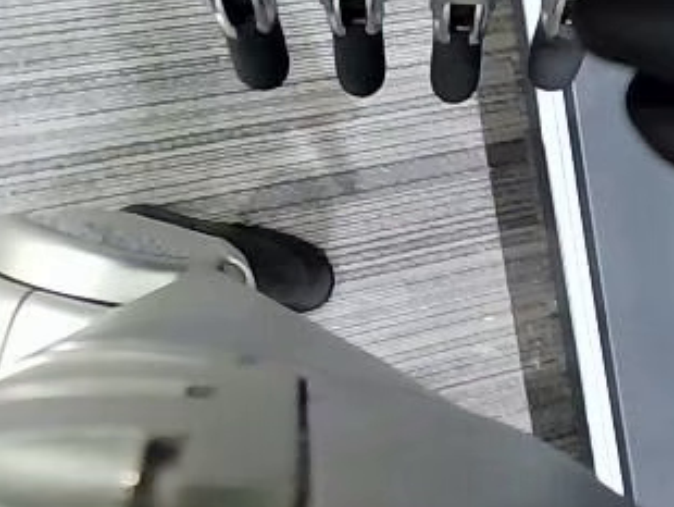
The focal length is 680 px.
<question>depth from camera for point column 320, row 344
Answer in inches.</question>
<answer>Approximately 5.1 inches</answer>
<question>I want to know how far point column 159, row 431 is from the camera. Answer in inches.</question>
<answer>Approximately 3.6 inches</answer>
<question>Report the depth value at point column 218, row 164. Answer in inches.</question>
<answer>Approximately 22.9 inches</answer>
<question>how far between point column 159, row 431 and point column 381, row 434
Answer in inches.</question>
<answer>Approximately 1.1 inches</answer>
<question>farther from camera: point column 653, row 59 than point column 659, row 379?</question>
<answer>No</answer>
